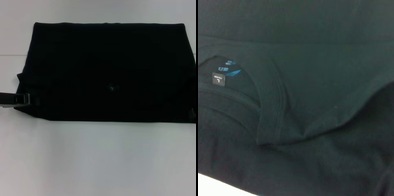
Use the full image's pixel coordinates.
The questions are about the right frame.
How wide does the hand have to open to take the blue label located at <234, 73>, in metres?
0.021m.
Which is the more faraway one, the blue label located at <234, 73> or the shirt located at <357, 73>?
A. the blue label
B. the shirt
A
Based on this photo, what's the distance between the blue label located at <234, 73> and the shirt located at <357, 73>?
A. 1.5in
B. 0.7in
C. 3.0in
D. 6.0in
D
